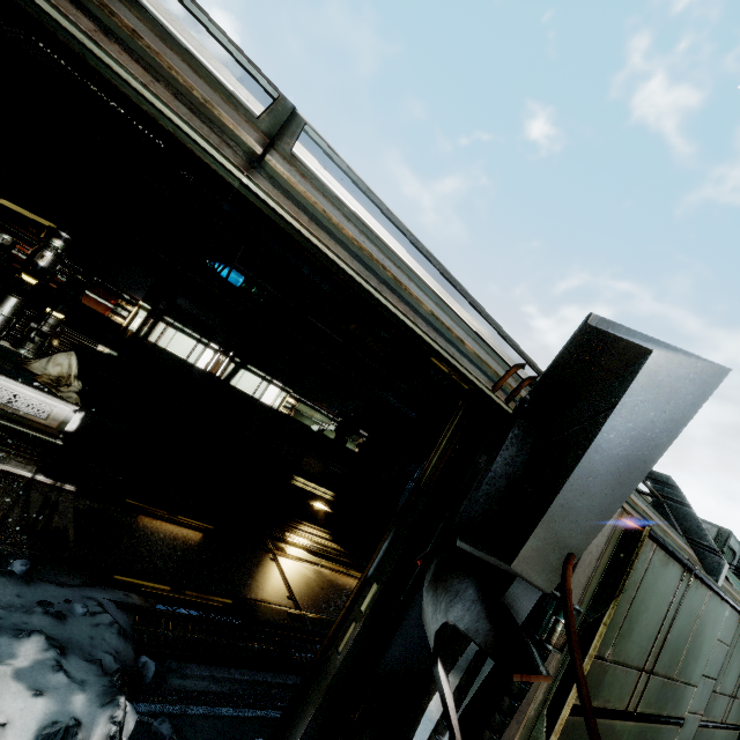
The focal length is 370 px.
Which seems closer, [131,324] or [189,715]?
[189,715]

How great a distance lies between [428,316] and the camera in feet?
6.81

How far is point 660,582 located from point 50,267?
9.01 meters

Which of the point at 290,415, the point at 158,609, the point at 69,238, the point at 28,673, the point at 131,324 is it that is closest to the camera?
the point at 28,673

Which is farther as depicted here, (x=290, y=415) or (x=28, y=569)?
(x=290, y=415)

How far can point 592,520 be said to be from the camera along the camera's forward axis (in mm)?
1000

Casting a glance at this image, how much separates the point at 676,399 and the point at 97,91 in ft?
22.2

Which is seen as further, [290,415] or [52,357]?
[290,415]

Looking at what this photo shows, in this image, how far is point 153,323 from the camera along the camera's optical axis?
828 cm

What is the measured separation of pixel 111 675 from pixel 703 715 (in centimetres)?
651

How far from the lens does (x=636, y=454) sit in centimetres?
91

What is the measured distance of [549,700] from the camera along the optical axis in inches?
110

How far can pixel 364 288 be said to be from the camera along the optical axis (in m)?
1.57

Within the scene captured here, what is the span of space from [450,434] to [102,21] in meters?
2.26

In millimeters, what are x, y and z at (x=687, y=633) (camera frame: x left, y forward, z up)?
(-3188, 3717, -2642)

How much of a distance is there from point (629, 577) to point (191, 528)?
18.1 ft

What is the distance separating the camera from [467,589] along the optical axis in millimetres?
1302

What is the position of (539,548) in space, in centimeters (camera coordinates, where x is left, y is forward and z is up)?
(-50, 109, -53)

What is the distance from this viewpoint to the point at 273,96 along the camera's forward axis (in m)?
2.21

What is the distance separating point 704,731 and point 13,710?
284 inches

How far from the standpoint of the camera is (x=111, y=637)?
2973 millimetres

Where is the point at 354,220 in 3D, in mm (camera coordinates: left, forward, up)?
(84, 1981, 802)

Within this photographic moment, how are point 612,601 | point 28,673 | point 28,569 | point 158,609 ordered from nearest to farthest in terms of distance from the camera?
point 28,673 → point 612,601 → point 28,569 → point 158,609
